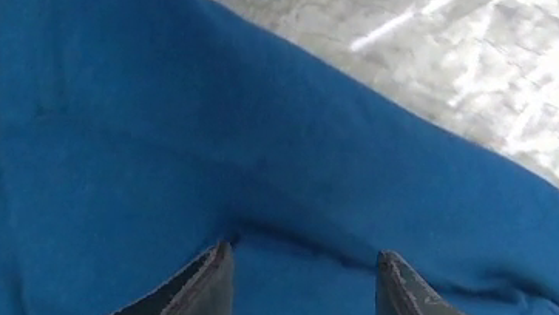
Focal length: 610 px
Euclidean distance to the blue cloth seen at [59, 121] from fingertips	8.2 cm
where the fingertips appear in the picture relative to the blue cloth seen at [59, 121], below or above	below
